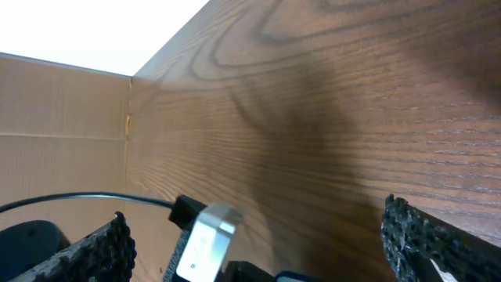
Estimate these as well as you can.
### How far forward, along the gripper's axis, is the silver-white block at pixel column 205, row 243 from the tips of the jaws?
44mm.

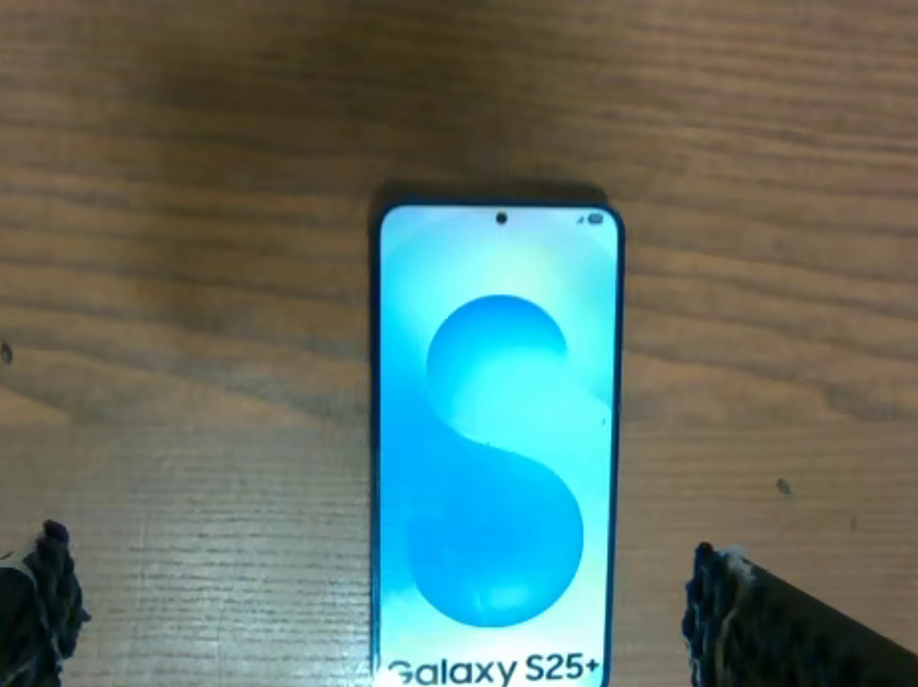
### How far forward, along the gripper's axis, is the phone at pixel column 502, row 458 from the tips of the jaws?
91mm.

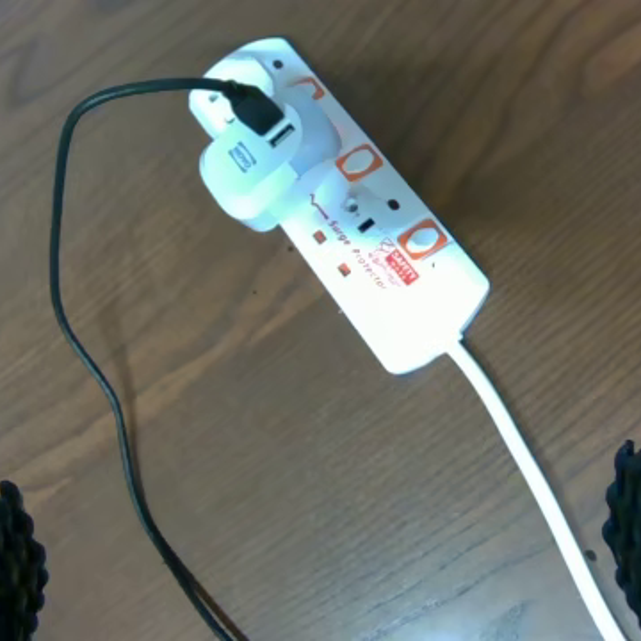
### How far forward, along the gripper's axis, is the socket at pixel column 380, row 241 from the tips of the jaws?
209mm.

